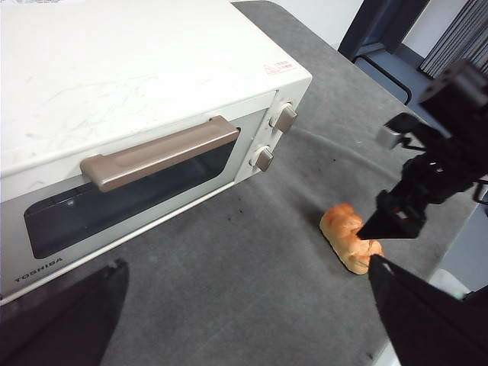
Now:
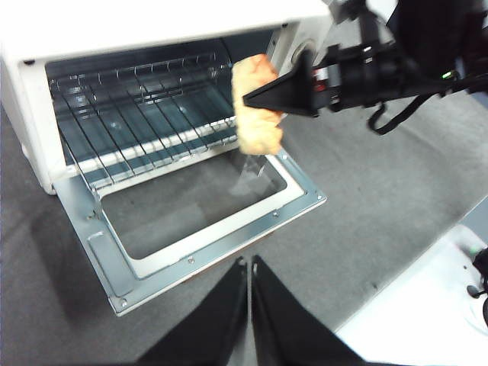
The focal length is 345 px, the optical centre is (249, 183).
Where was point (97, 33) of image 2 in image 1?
[53, 142]
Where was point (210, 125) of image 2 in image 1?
[184, 195]
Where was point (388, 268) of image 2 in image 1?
[380, 331]
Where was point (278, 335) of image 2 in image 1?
on the gripper
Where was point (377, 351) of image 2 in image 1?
out of view
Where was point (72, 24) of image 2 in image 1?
[19, 135]
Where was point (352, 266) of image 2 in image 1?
[345, 335]
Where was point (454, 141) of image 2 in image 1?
hidden
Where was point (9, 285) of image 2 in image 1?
out of view
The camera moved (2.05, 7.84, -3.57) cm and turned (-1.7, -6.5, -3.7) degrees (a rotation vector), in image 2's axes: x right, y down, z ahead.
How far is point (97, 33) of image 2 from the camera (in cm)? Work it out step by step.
In image 1: (53, 142)
Lens distortion: small
Without the rotation = (53, 142) rotated by (1.7, 6.5, 3.7) degrees = (104, 123)
Shift in y = 123 - 33 = 90 px
Pixels from centre = 123 - 183 = -60 px
Depth = (focal length * move down - pixels from centre * move ahead) / shift = (345 * 7.84 - (-60) * (-3.57)) / 90 = (2704.8 - 214.2) / 90 = 2490.6 / 90 = 27.7 cm
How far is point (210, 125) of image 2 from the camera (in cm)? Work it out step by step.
In image 1: (184, 195)
Lens distortion: small
Without the rotation = (184, 195) rotated by (1.7, 6.5, 3.7) degrees = (224, 182)
Shift in y = 182 - 125 = 57 px
Pixels from centre = 182 - 183 = -1 px
Depth = (focal length * move down - pixels from centre * move ahead) / shift = (345 * 7.84 - (-1) * (-3.57)) / 57 = (2704.8 - 3.57) / 57 = 2701.23 / 57 = 47.4 cm
